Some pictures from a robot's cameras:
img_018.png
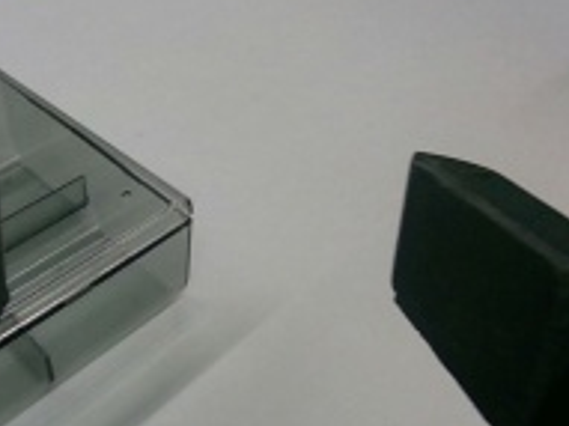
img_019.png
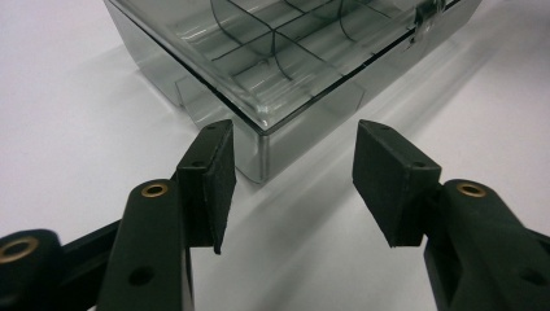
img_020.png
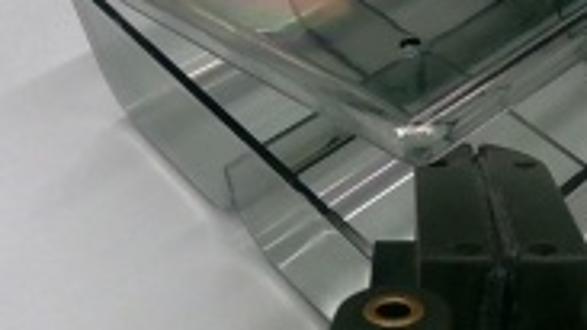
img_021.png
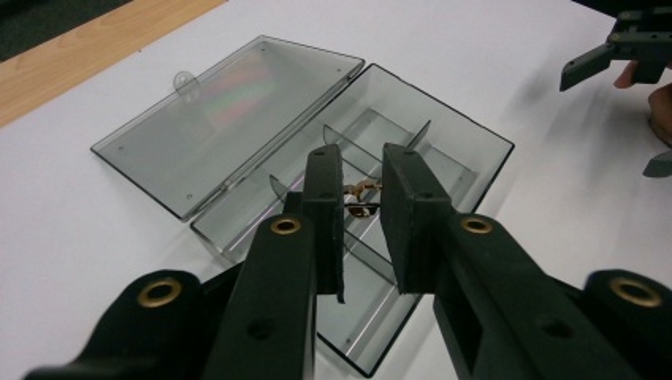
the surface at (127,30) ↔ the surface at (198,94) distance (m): 0.144
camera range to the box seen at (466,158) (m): 0.276
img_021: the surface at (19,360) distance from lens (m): 0.189
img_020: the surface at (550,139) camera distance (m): 0.191
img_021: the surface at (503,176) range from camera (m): 0.280
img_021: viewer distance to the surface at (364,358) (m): 0.204
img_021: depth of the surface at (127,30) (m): 0.358
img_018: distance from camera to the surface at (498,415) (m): 0.086
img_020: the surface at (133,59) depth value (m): 0.169
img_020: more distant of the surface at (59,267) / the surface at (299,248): surface at (59,267)
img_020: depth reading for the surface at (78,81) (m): 0.221
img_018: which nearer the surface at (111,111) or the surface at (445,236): surface at (445,236)
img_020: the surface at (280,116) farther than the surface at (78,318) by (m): 0.035
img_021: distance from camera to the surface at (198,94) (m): 0.298
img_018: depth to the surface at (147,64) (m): 0.364
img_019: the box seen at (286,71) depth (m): 0.167
